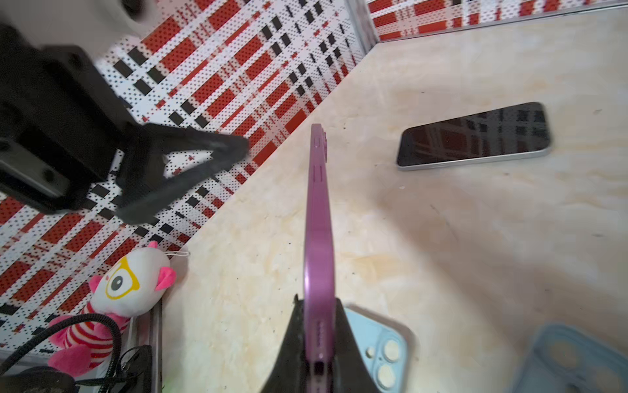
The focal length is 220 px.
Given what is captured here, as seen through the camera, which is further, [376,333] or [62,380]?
[62,380]

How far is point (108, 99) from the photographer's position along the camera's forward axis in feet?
0.42

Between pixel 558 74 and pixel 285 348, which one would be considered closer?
pixel 285 348

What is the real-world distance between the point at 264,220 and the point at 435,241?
26.5 centimetres

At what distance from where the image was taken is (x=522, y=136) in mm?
224

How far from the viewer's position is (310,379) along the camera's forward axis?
0.06 metres

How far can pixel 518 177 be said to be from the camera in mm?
213

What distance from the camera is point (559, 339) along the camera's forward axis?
0.472 ft

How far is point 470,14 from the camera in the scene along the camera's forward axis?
1.389 feet

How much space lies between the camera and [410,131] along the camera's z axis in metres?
0.31

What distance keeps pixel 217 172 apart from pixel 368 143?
267mm

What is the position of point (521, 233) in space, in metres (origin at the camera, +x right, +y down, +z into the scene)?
(0.172, 0.034, 0.186)

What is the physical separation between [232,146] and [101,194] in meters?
0.46

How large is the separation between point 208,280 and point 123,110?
0.985 feet

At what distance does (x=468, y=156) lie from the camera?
0.799ft

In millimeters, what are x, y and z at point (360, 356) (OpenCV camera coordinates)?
(12, 46, 65)

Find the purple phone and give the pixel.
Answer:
(317, 218)
